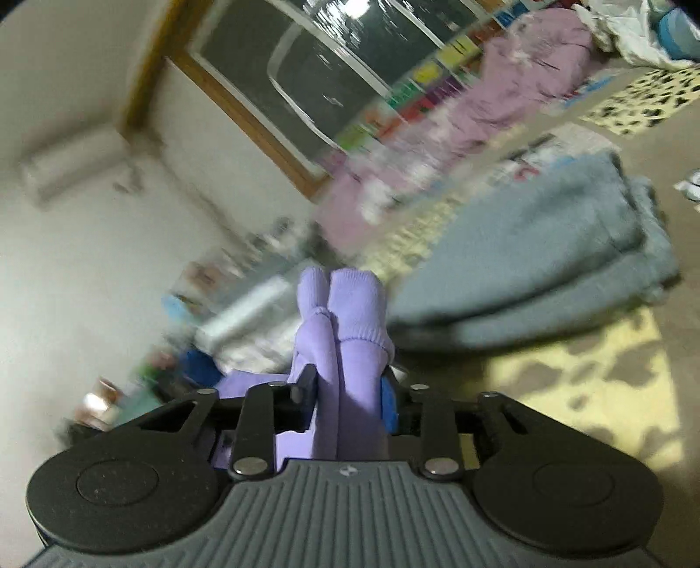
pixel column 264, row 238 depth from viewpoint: 2.15 m
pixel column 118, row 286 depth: 1.61 m
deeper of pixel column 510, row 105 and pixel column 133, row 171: pixel column 133, row 171
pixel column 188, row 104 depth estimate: 1.77 m
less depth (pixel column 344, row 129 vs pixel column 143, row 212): pixel column 344, row 129
